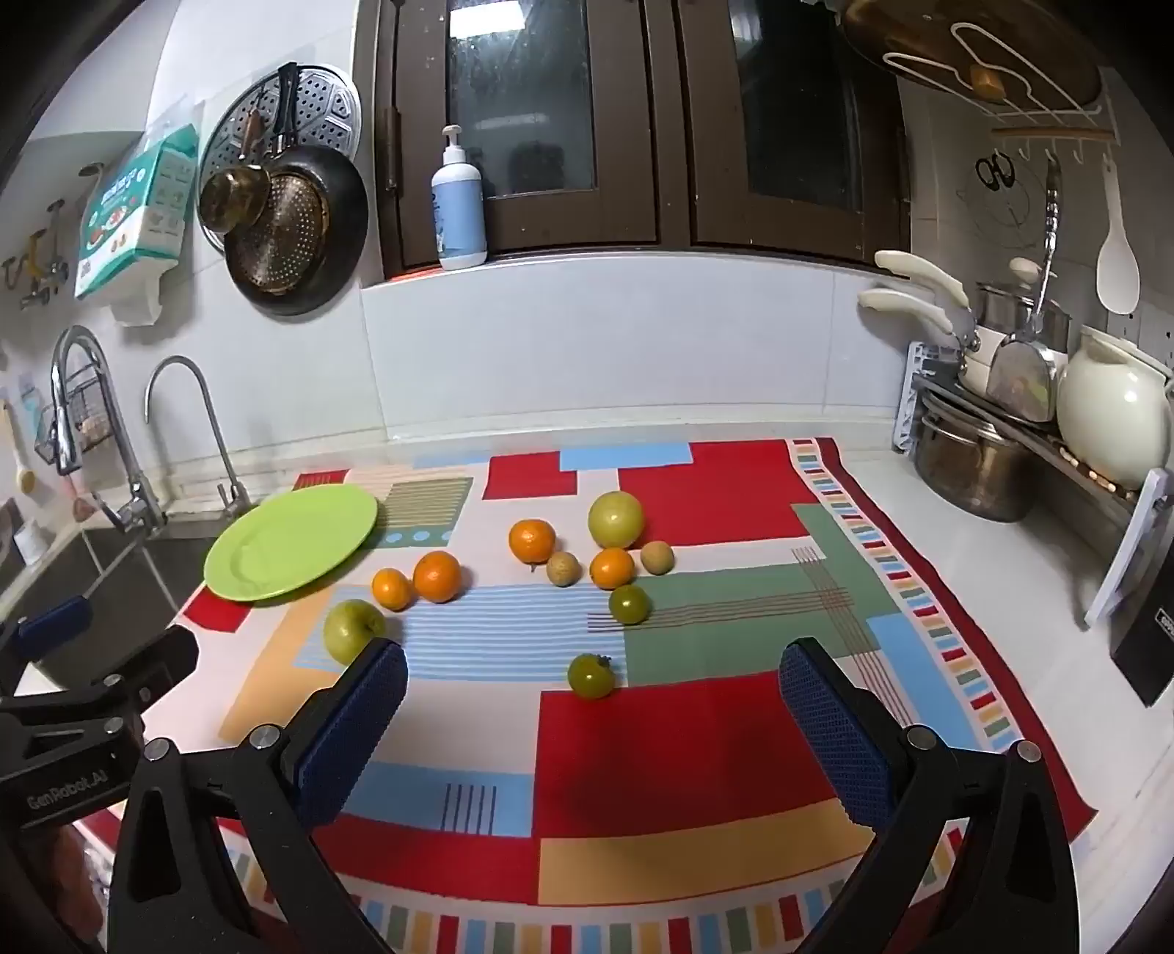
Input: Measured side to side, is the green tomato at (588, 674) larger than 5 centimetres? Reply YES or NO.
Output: NO
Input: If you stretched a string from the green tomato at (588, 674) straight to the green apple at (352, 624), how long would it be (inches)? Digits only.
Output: 6.3
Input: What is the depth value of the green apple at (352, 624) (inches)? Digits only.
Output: 10.4
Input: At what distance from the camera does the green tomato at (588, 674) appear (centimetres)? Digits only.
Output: 25.4
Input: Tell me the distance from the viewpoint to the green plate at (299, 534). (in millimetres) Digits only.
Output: 428
